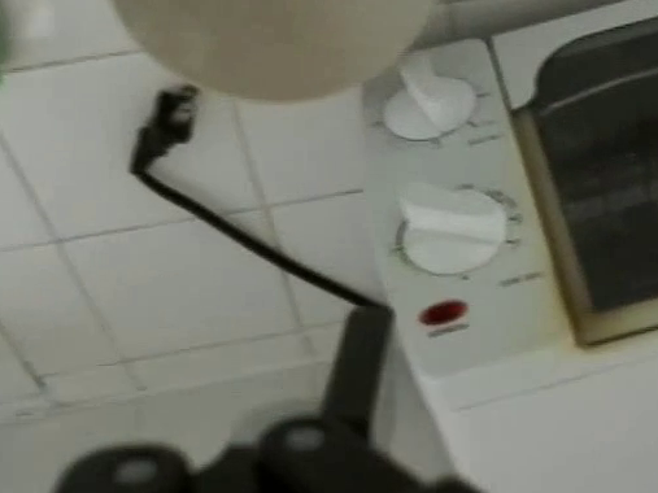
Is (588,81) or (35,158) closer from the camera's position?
(588,81)

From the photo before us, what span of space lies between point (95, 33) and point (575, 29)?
0.219 m

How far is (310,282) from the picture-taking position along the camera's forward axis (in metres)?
0.576

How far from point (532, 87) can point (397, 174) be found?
7.3cm

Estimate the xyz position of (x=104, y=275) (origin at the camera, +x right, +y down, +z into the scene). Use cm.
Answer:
(-12.6, 1.6, 56.9)

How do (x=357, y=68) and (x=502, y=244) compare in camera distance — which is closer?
(x=502, y=244)

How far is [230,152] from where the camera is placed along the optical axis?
507 mm

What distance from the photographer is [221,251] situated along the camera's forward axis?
1.839ft

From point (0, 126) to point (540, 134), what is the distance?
262 millimetres

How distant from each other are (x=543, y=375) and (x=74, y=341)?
367mm

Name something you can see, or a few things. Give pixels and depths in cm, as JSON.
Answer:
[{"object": "black plug", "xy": [165, 125], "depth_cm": 47.4}, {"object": "beige bowl", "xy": [262, 47], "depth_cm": 41.1}, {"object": "white toaster oven", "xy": [627, 443], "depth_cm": 35.6}]

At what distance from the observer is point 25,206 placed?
0.527 m

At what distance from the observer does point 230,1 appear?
410 mm

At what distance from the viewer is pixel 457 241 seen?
352 millimetres

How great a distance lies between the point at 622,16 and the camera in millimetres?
420

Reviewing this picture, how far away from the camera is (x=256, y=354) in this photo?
2.083 feet

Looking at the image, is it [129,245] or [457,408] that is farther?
[129,245]

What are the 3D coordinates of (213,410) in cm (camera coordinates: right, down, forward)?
(-7.3, 10.7, 64.3)
